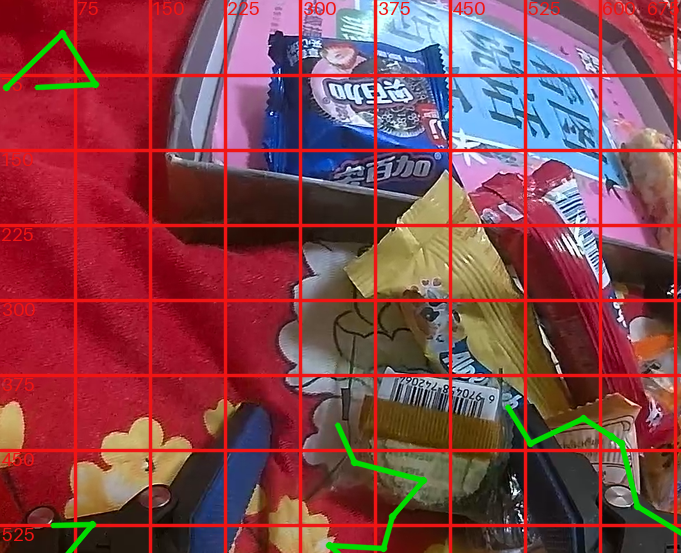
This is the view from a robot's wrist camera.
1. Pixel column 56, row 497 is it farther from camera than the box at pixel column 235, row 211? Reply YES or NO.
NO
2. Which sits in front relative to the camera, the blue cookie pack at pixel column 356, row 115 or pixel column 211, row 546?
pixel column 211, row 546
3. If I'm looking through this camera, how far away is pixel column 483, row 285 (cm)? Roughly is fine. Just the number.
11
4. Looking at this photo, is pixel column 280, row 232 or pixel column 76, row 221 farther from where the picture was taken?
pixel column 280, row 232
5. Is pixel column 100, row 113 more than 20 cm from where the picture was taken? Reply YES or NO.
NO
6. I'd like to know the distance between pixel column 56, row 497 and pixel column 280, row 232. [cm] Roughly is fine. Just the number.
10
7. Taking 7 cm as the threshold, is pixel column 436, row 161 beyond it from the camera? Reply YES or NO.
YES
